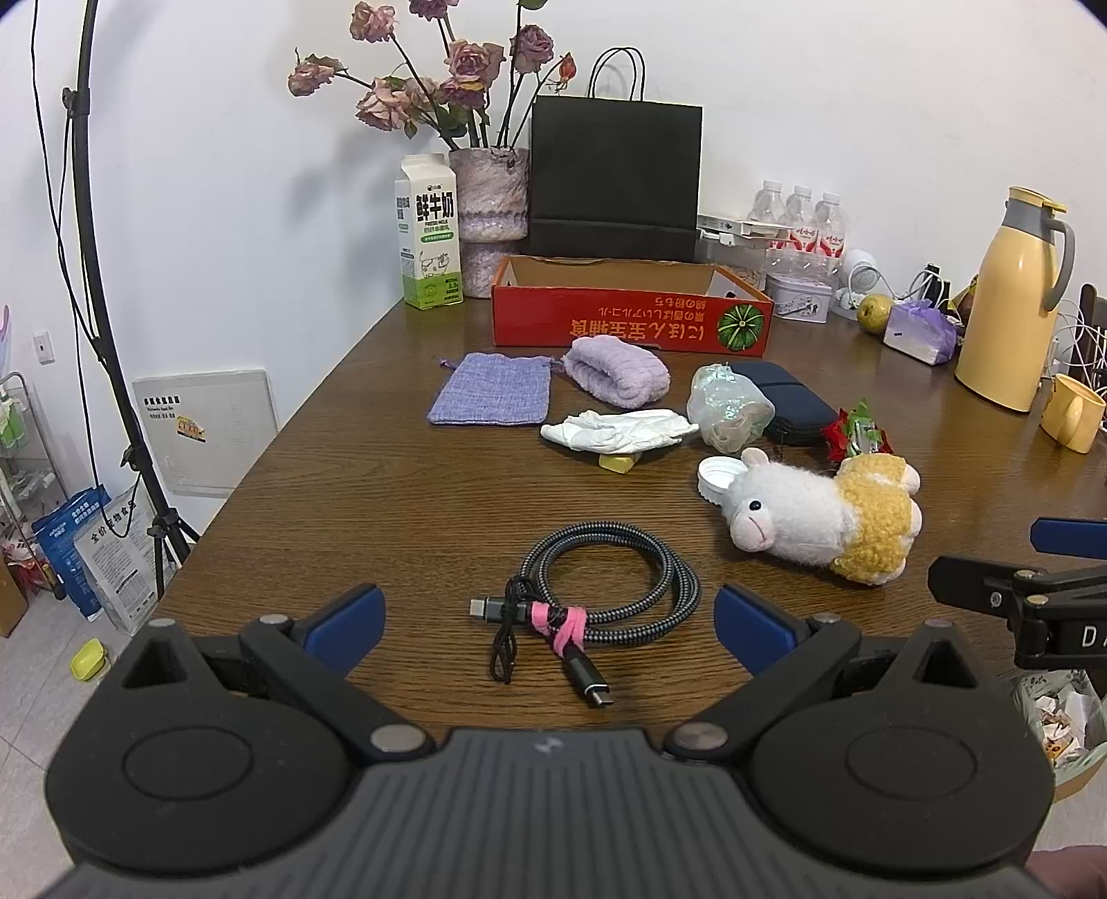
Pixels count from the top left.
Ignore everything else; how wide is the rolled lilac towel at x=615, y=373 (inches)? Close to 2.2in.
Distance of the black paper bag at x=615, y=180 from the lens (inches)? It's roughly 26.5in from the lens.
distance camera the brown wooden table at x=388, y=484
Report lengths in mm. Roughly 341mm.
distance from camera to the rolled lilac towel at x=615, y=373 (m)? The rolled lilac towel at x=615, y=373 sits about 0.419m away.
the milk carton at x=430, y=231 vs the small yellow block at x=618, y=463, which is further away The milk carton is farther.
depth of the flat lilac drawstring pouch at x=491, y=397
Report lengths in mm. 446mm or so.
